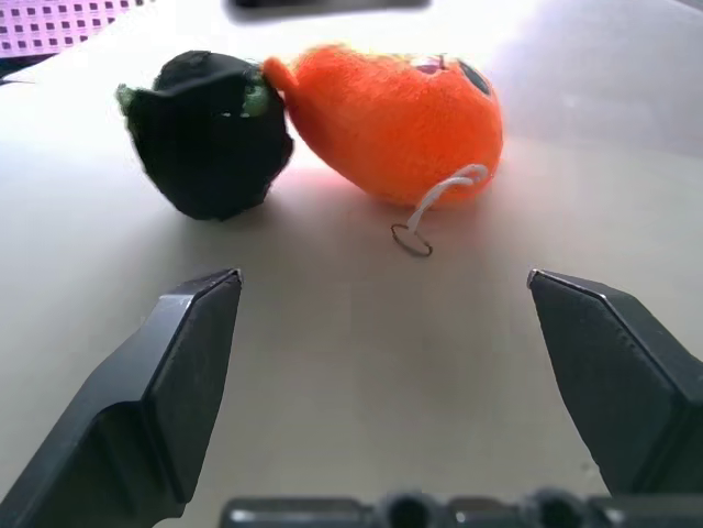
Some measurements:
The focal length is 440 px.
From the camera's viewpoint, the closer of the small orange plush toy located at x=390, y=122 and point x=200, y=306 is point x=200, y=306.
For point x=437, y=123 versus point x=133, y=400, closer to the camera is point x=133, y=400.
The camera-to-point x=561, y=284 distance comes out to 0.092 m.
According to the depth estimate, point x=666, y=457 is 0.063 m from the camera.
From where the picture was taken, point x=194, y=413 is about 0.073 m away.
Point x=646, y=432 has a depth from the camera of 0.065 m.
